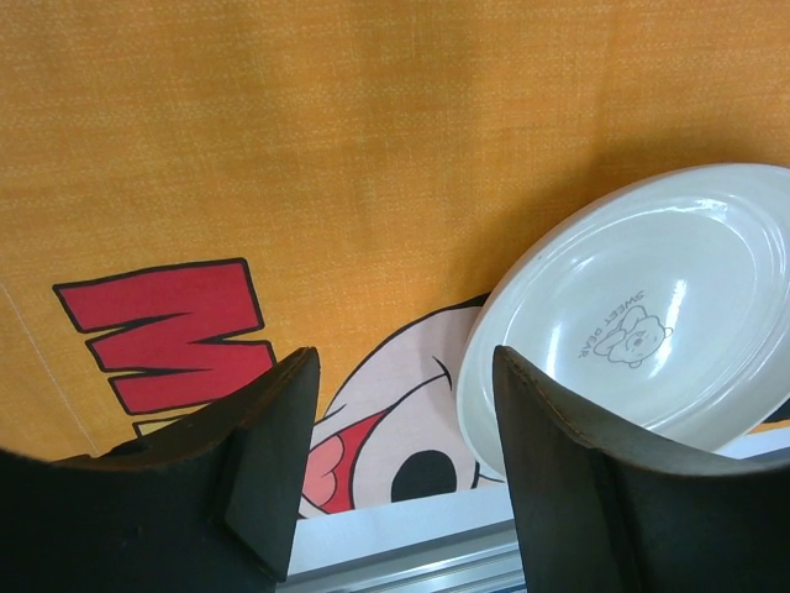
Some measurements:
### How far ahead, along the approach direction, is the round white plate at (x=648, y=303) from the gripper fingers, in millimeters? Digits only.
72

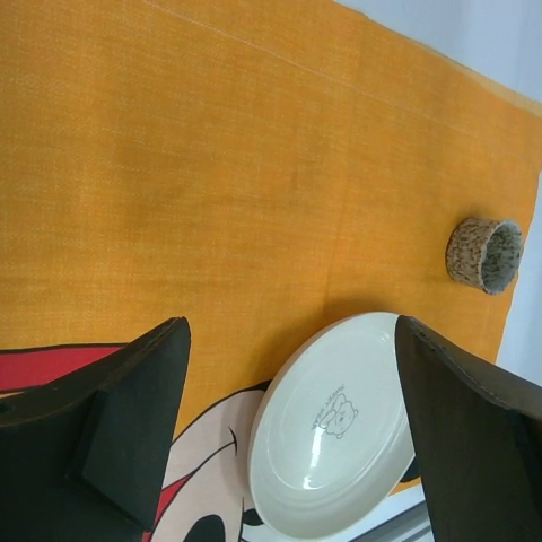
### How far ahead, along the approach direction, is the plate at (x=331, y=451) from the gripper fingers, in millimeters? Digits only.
46

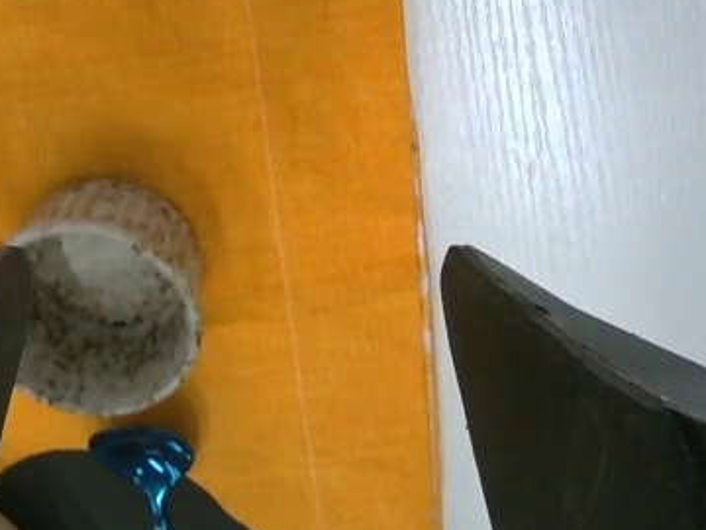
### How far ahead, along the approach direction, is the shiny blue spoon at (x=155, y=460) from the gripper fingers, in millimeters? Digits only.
20

